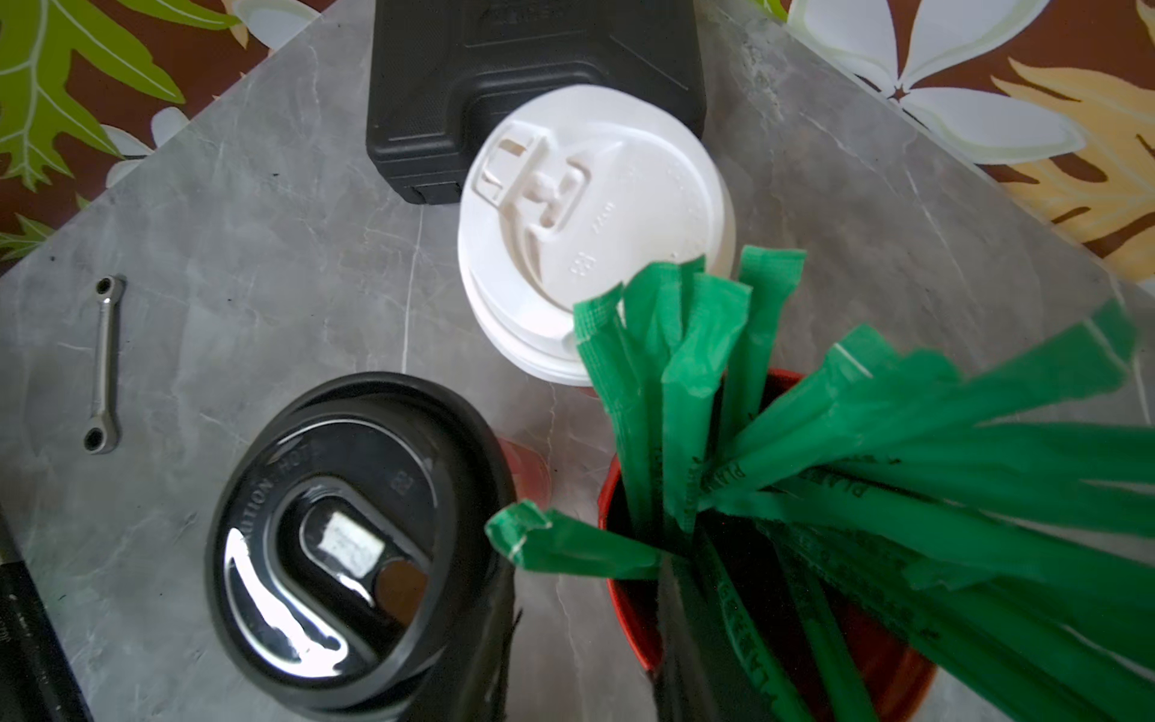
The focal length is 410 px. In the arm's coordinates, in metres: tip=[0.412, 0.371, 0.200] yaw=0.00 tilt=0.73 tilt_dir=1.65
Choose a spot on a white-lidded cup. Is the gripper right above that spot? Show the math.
White-lidded cup: pixel (594, 238)
Where the gripper would land: (577, 591)
Error right in the image ≈ 0.004 m
Error up in the image ≈ 0.088 m
Image right, in the arm's axes = (cos(yaw), sin(yaw)) = (cos(0.00), sin(0.00)) = (1.000, 0.000)
Image up, in the arm's axes = (-sin(yaw), cos(yaw)) = (0.000, 1.000)
Move = error right × image right + error up × image up = 0.004 × (1.000, 0.000) + 0.088 × (0.000, 1.000) = (0.004, 0.088) m
Goal = tip + move = (0.412, 0.371) + (0.004, 0.088) = (0.416, 0.459) m
Distance to move = √(0.004² + 0.088²) = 0.088 m
Lined up (within 0.02 m)? 0.088 ≥ 0.02, so no
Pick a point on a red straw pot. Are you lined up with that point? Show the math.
Red straw pot: pixel (624, 600)
Where the gripper would land: (577, 591)
Error right in the image ≈ 0.013 m
Error up in the image ≈ -0.010 m
Image right, in the arm's axes = (cos(yaw), sin(yaw)) = (cos(0.00), sin(0.00)) = (1.000, 0.000)
Image up, in the arm's axes = (-sin(yaw), cos(yaw)) = (0.000, 1.000)
Move = error right × image right + error up × image up = 0.013 × (1.000, 0.000) + (-0.010) × (0.000, 1.000) = (0.013, -0.010) m
Goal = tip + move = (0.412, 0.371) + (0.013, -0.010) = (0.425, 0.361) m
Distance to move = √(0.013² + (-0.010)²) = 0.016 m
Lined up (within 0.02 m)? 0.016 < 0.02, so yes
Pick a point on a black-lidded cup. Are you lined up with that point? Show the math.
Black-lidded cup: pixel (349, 531)
Where the gripper would land: (577, 591)
Error right in the image ≈ -0.061 m
Error up in the image ≈ 0.011 m
Image right, in the arm's axes = (cos(yaw), sin(yaw)) = (cos(0.00), sin(0.00)) = (1.000, 0.000)
Image up, in the arm's axes = (-sin(yaw), cos(yaw)) = (0.000, 1.000)
Move = error right × image right + error up × image up = -0.061 × (1.000, 0.000) + 0.011 × (0.000, 1.000) = (-0.061, 0.011) m
Goal = tip + move = (0.412, 0.371) + (-0.061, 0.011) = (0.351, 0.382) m
Distance to move = √((-0.061)² + 0.011²) = 0.062 m
Lined up (within 0.02 m)? 0.062 ≥ 0.02, so no
